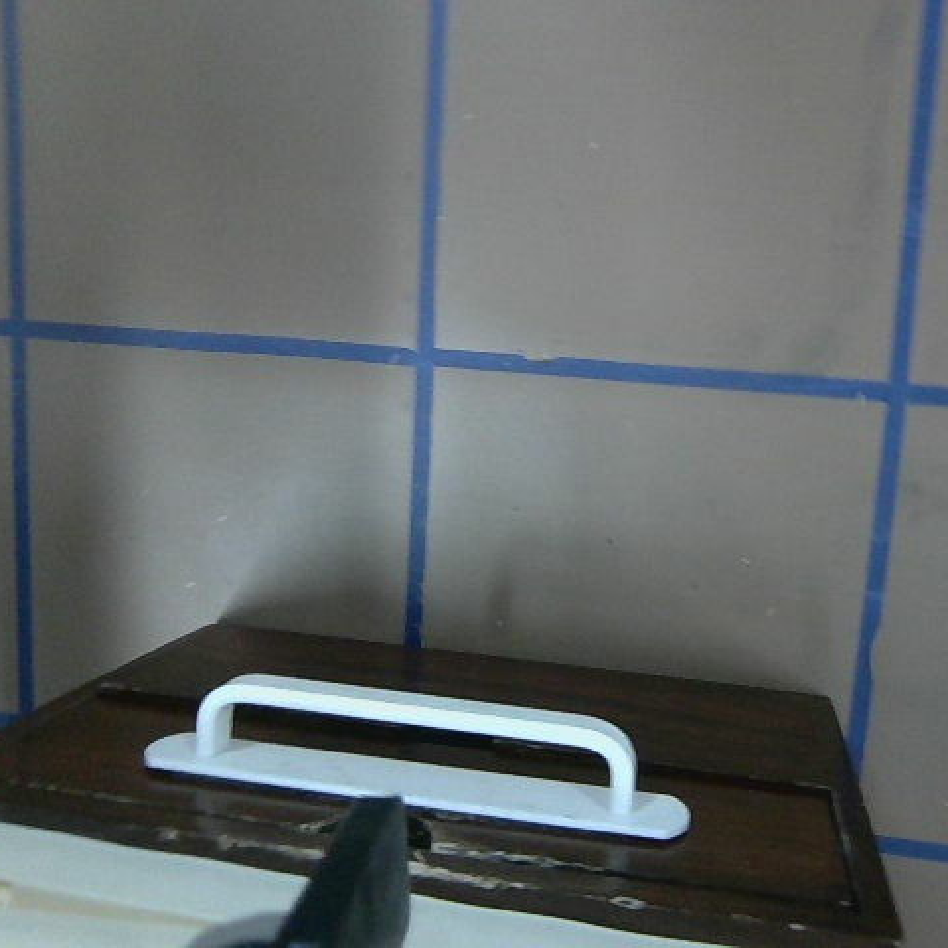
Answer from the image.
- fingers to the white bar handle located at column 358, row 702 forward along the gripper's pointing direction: 17 centimeters
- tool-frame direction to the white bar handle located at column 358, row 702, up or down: Down
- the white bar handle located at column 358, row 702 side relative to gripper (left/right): Left
